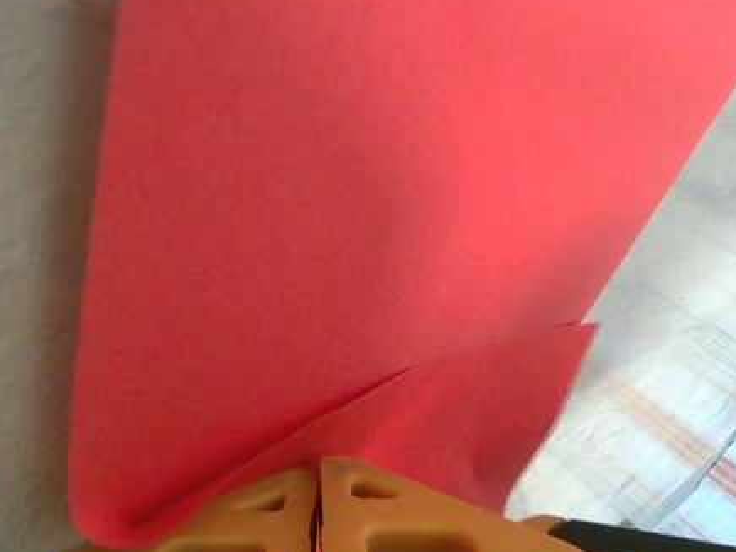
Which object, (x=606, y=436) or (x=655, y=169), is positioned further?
(x=606, y=436)

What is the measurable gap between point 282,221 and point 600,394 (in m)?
0.153

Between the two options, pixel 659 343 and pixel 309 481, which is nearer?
pixel 309 481

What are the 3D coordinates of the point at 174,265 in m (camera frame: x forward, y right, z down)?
(0.055, -0.016, -0.001)

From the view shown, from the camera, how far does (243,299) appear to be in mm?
63

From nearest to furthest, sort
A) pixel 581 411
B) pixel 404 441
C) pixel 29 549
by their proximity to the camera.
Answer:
pixel 29 549
pixel 404 441
pixel 581 411

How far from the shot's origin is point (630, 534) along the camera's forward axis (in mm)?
116

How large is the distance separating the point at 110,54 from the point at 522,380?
0.348 ft

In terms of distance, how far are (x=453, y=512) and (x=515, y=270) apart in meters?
0.040

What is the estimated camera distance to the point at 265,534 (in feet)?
0.232

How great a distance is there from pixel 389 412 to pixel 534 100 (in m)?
0.048

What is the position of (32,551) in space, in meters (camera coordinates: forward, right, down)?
(0.063, -0.033, 0.027)

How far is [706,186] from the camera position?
14.9 centimetres

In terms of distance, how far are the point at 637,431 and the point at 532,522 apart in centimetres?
16.3

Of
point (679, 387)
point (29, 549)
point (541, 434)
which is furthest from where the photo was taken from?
point (679, 387)

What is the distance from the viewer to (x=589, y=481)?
0.265 meters

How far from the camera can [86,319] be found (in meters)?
0.051

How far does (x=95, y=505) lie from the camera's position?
0.205 ft

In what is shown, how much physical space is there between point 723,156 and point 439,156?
9.9 cm

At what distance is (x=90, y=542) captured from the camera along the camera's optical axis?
0.222 ft

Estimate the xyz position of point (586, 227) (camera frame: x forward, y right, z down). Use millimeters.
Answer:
(113, 36, -8)

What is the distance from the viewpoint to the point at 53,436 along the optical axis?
5.6cm

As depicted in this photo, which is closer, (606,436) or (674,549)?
(674,549)
